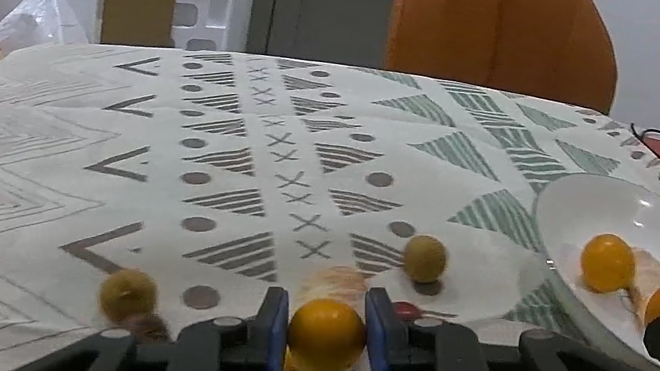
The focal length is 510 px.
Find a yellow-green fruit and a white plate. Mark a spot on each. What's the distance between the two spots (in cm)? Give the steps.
Yellow-green fruit: at (425, 254), depth ≈ 28.1 cm
White plate: at (578, 207), depth ≈ 34.1 cm
Difference across the image ≈ 12.8 cm
Depth difference = 34.1 − 28.1 = 6.0 cm
Straight-line distance = √(difference across the image² + depth difference²) = √(12.8² + 6.0²) = 14.1 cm
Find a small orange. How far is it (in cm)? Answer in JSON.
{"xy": [605, 258], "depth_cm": 28.4}
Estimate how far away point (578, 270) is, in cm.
31.0
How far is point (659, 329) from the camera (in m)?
0.177
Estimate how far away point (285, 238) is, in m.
0.284
